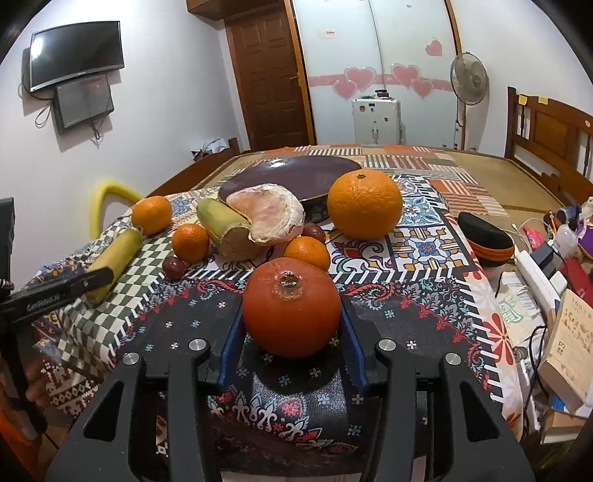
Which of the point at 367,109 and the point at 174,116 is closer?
the point at 367,109

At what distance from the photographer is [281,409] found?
0.301 feet

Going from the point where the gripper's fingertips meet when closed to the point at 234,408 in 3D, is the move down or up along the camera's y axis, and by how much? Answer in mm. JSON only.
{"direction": "down", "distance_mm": 47}

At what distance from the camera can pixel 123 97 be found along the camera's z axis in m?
0.993

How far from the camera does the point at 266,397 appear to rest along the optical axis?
97mm

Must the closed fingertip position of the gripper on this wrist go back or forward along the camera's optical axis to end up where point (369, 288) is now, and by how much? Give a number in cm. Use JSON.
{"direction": "forward", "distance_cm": 2.2}

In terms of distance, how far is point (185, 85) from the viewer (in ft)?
5.160

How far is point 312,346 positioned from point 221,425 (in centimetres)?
7.1

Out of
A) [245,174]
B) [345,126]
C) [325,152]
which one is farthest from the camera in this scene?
[345,126]

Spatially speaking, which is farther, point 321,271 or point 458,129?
point 458,129

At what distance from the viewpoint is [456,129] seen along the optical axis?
137.4 centimetres

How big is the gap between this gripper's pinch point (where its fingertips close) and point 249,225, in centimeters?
8.1

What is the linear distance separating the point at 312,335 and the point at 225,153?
4.556ft

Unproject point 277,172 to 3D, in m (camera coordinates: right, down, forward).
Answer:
(-0.020, -0.118, 0.353)

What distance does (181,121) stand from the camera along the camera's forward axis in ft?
5.356

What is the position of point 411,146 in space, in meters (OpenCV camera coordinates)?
(0.704, -0.576, 1.101)

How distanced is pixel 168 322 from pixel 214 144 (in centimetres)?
200.9

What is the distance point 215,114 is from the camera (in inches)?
83.19

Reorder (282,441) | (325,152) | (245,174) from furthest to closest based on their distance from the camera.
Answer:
(325,152) → (245,174) → (282,441)

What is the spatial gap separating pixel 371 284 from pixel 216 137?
99.23 inches

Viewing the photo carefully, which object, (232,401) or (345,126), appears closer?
(232,401)

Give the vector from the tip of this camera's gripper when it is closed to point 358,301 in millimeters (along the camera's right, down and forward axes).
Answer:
(45, 0, 15)

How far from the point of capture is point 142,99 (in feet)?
3.809

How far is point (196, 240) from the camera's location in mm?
193

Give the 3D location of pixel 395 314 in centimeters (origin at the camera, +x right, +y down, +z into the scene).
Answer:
(6.6, 4.3, 12.9)

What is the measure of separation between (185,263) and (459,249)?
0.825 ft

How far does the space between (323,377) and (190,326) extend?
9.6cm
